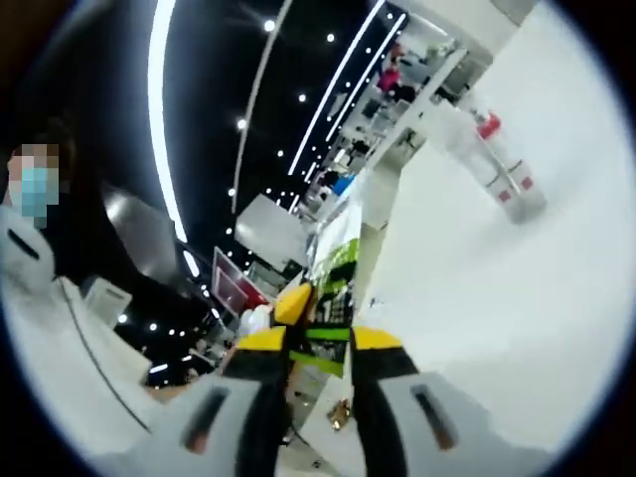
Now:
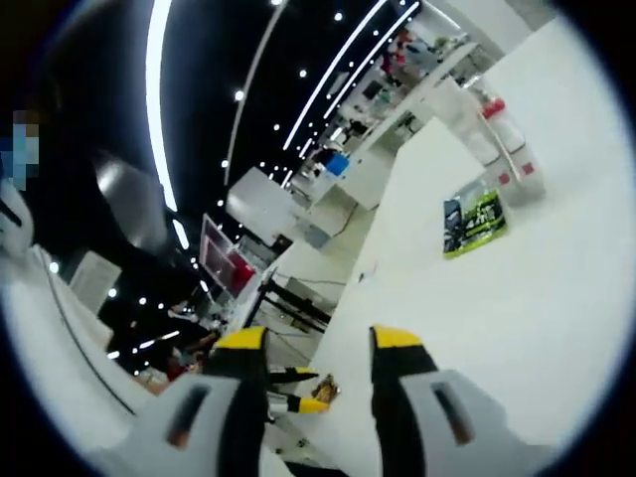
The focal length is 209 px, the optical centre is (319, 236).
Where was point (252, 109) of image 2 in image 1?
[256, 137]
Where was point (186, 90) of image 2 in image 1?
[189, 120]
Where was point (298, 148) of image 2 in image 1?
[303, 173]
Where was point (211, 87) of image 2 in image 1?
[213, 116]
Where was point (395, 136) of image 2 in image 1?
[397, 154]
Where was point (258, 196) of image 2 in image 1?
[266, 222]
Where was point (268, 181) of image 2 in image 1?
[276, 207]
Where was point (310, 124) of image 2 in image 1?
[313, 148]
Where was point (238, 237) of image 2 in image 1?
[247, 263]
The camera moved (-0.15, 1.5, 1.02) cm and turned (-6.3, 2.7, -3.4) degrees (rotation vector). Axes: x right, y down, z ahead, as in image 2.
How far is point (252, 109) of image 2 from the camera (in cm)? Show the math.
Same point in image 1: (256, 137)
Lens distortion: too large to triangulate
Depth by eye ≈ 322.0 cm
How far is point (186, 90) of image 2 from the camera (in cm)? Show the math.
Same point in image 1: (189, 120)
Lens distortion: too large to triangulate
Depth by eye ≈ 164.2 cm
